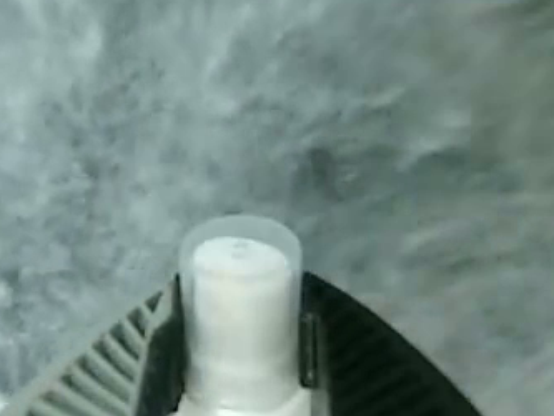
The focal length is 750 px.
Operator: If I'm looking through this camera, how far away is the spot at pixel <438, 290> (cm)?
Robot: approximately 13.3 centimeters
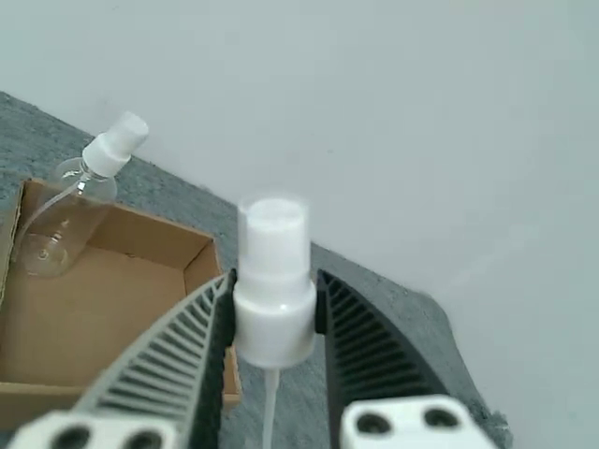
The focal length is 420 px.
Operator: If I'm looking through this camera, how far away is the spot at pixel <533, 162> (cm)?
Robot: approximately 70.3 centimeters
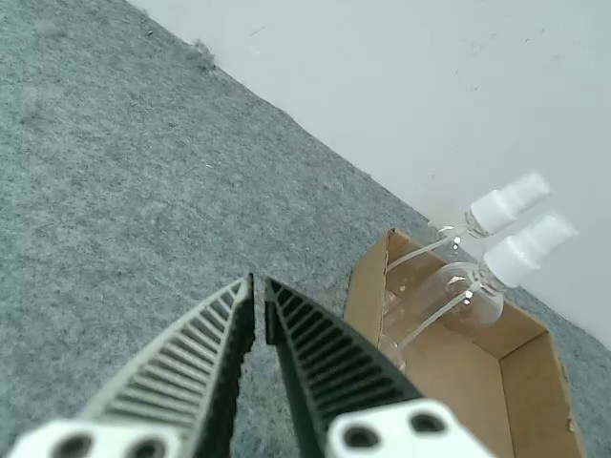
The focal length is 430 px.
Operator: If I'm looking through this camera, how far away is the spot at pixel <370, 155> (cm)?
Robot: approximately 52.6 centimeters
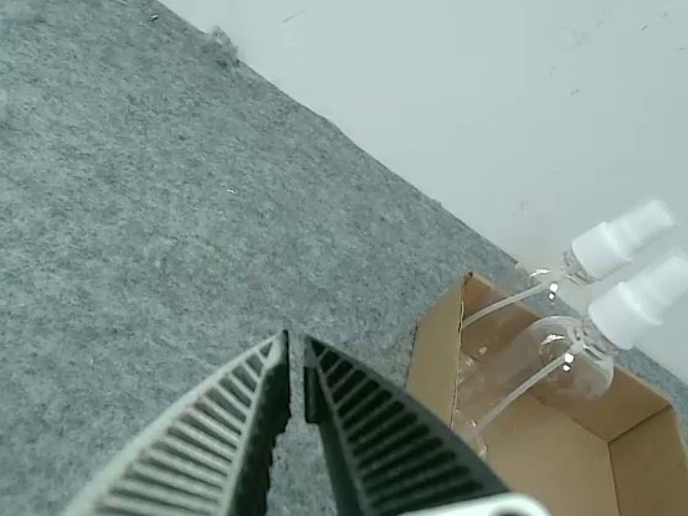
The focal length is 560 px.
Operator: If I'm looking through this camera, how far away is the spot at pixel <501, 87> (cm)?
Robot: approximately 40.9 centimeters
